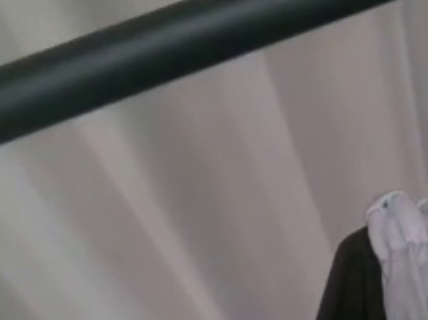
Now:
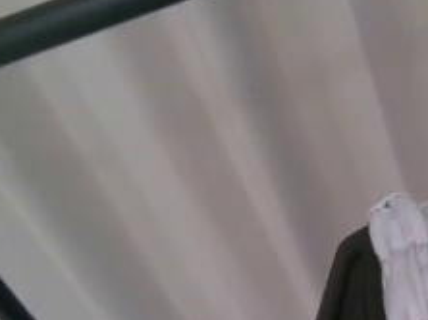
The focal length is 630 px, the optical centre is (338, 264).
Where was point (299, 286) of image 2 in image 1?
[198, 300]
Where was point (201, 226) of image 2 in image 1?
[77, 247]
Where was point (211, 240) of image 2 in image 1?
[91, 260]
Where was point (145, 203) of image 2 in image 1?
[5, 227]
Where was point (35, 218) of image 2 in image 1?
out of view
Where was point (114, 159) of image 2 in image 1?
out of view
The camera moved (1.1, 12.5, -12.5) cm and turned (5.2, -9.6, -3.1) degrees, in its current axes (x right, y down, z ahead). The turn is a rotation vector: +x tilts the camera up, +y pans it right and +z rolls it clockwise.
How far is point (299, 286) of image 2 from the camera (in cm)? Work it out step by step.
Match in image 1: (198, 300)
Lens distortion: small
Corrected for the turn = (198, 300) rotated by (-5.2, 9.6, 3.1) degrees = (302, 352)
Shift in y = 352 − 286 = 66 px
Pixels from centre = 352 − 264 = 88 px
Depth = (focal length × move down − pixels from centre × move ahead) ÷ shift = (630 × 12.5 − 88 × (-12.5)) ÷ 66 = (7875 − (-1100)) ÷ 66 = 8975 ÷ 66 = 136.0 cm
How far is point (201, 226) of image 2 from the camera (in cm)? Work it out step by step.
Match in image 1: (77, 247)
Lens distortion: small
Corrected for the turn = (77, 247) rotated by (-5.2, 9.6, 3.1) degrees = (193, 293)
Shift in y = 293 − 226 = 67 px
Pixels from centre = 293 − 264 = 29 px
Depth = (focal length × move down − pixels from centre × move ahead) ÷ shift = (630 × 12.5 − 29 × (-12.5)) ÷ 67 = (7875 − (-362.5)) ÷ 67 = 8237.5 ÷ 67 = 122.9 cm
